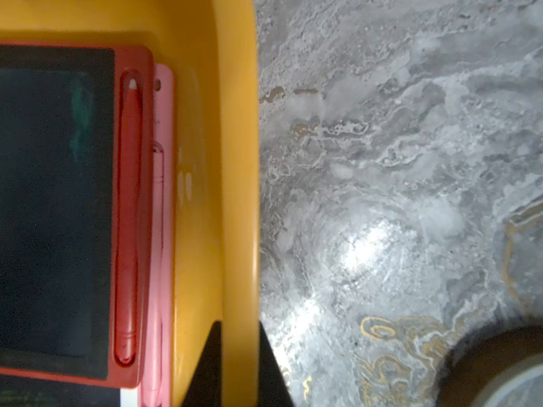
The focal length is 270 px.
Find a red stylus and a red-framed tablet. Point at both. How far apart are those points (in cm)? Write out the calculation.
Red stylus: at (130, 101), depth ≈ 11.4 cm
Red-framed tablet: at (9, 131), depth ≈ 12.2 cm
Gap in the image plane ≈ 5.9 cm
Depth gap = 12.2 − 11.4 = 0.8 cm
Distance = √(gap in the image plane² + depth gap²) = √(5.9² + 0.8²) = 6.0 cm
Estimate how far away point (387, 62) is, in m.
0.120
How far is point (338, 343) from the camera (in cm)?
13.1
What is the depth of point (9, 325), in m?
0.129
